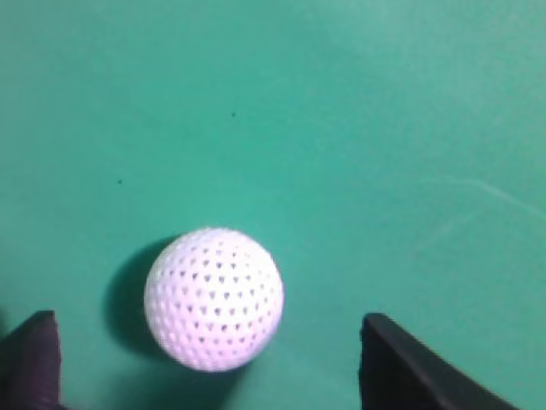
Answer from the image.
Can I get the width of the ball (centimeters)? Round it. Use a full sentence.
Width-wise, the ball comes in at 4 cm.
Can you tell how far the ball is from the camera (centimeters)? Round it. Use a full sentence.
Relative to the camera, the ball sits at a depth of 14 cm.
